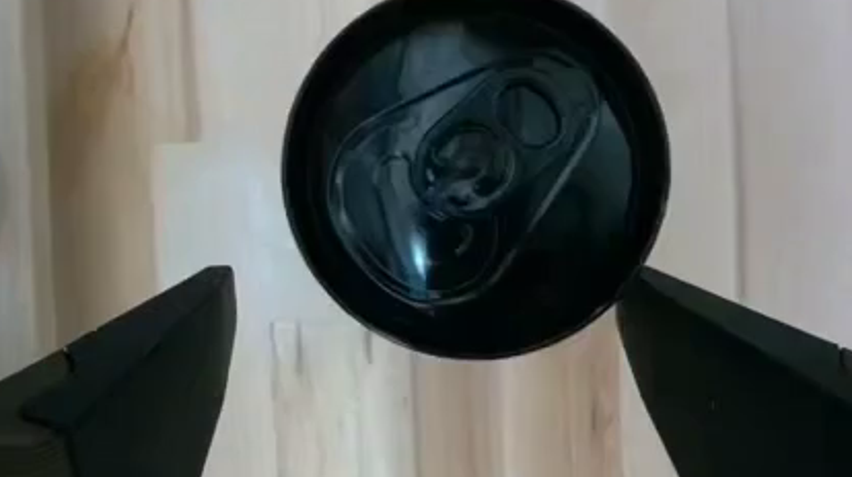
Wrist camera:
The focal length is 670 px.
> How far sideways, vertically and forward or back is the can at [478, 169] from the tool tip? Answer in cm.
0.6 to the right, 2.4 up, 0.6 back
